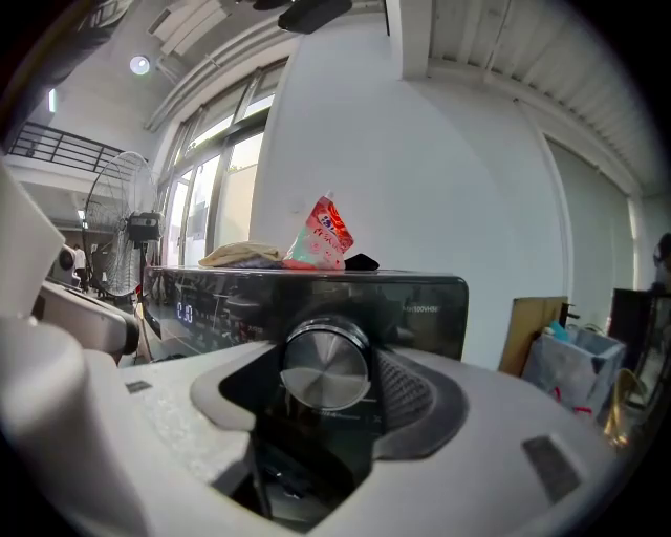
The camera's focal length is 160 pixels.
Query: Do you see a washing machine anywhere? (yes/no)
Result: Yes
Query: How long would a straight line from the yellowish cloth at pixel (242, 254) to the point at (198, 253) be? Answer in cm. If something is missing from the image, reply "can't see it".
Result: 207.5 centimetres
Query: Give me the depth of the red-and-white packet. Answer in cm. If something is missing from the image, reply "can't see it".
Result: 39.5 centimetres
Query: Distance of the point at (427, 276) from the lens? Answer in cm.
Result: 10.0 centimetres
Query: What's the straight distance from the point at (242, 220) over to the point at (296, 345)? Answer in cm.
Result: 180.8 centimetres
Query: Find the dial. Give the pixel, then the depth in cm. If something is missing from the image, reply "can't see it".
Result: (327, 372), 8.5 centimetres
